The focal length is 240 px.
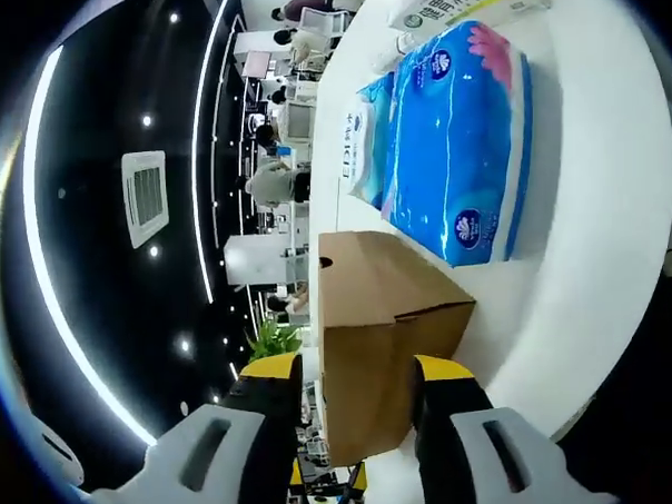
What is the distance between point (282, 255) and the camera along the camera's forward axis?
565.7 centimetres

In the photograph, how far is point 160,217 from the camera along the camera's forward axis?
218.6cm

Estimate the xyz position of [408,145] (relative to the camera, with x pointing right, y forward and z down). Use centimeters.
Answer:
(4.2, 12.2, -6.2)

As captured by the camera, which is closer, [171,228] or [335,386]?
[335,386]

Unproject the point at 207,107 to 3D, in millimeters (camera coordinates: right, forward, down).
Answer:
(-2561, 3460, -2833)

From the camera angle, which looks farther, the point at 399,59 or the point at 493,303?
the point at 399,59

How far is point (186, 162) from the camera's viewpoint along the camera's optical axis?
3.115 meters

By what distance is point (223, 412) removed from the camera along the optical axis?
0.202 feet

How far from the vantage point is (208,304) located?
4108 mm

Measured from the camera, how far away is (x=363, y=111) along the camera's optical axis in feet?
0.594

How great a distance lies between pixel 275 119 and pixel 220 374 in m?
4.845

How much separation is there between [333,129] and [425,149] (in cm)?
55.3

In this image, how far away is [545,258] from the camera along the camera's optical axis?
3.47 inches

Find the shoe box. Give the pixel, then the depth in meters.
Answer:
(385, 337), 0.127 meters

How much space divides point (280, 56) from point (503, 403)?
3897 mm

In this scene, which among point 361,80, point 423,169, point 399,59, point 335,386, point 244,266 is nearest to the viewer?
point 423,169

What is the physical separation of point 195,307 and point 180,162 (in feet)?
8.088

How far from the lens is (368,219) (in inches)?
13.96
